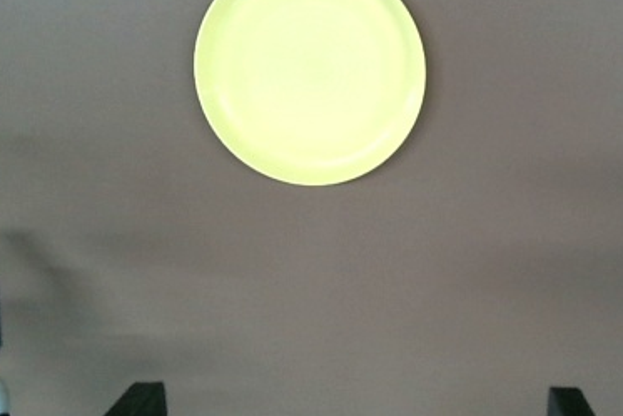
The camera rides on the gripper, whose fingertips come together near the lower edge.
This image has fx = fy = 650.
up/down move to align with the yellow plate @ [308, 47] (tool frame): Up: 0.115 m
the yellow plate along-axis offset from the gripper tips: 0.379 m
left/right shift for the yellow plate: Left: 0.066 m
